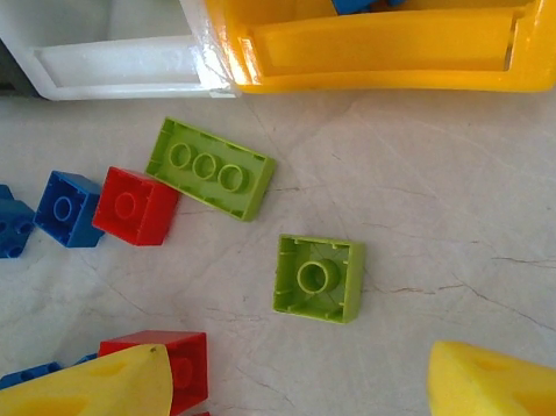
Looking through the camera, the upturned green brick at column 319, row 277 is about 19.1 centimetres away.
Distance from the fingertips to the long green brick at column 211, row 169: 14.5 centimetres.
The lateral shift required before the jaws line up with the red brick at column 136, row 206 is 7.7 centimetres to the left.
The off-center distance of the upturned green brick at column 319, row 277 from the gripper centerline is 1.0 centimetres to the right.
